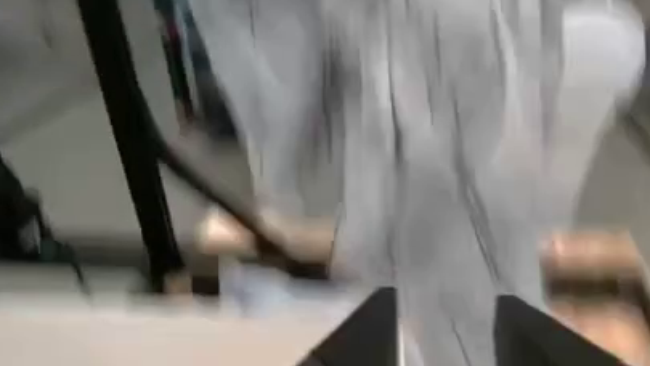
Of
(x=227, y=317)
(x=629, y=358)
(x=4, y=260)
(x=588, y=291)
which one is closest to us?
(x=227, y=317)

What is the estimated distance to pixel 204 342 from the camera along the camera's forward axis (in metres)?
0.47

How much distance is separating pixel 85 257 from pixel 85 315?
0.43 metres

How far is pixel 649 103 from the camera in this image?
10.707 feet

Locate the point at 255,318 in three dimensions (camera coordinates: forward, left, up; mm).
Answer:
(455, 58, -118)

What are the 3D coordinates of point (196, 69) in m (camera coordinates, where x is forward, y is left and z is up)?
(2.782, 0.629, 0.563)

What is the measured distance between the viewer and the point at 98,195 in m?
2.50

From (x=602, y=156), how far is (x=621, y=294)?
227.1 centimetres

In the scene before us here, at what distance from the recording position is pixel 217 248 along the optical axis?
0.87 metres

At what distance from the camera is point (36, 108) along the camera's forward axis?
3411mm

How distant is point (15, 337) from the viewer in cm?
50.0

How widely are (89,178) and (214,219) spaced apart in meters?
1.90

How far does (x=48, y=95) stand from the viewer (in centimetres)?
359.0

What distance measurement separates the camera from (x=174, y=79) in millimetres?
2801

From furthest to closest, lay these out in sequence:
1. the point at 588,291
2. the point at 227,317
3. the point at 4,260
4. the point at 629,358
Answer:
the point at 4,260 > the point at 588,291 > the point at 629,358 > the point at 227,317

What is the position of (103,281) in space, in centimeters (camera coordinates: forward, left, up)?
(86.7, 34.6, -15.8)

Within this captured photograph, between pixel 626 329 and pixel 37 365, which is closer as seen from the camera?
pixel 37 365

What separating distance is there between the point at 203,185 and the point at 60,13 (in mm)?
5392

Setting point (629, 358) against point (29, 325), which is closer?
point (29, 325)

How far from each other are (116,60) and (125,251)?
33.0 centimetres

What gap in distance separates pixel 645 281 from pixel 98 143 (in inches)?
110.18

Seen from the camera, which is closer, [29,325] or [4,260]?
[29,325]

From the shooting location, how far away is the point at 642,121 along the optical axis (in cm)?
308.2
